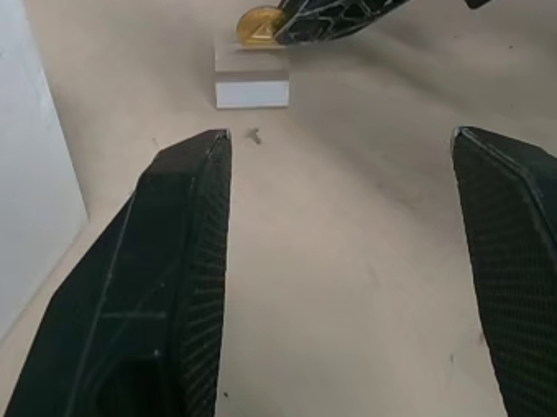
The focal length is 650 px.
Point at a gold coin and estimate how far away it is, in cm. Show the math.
Position in the image: (258, 25)
Edge pixels: (237, 27), (280, 27)
Apparent size = 280 − 237 = 43 px
True size ≈ 1.7 cm
Distance from the camera = focal length × true size / apparent size = 650 × 1.7 / 43 = 25.7 cm
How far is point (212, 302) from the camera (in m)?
0.075
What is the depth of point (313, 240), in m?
0.214
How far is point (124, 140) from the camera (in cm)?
24.0
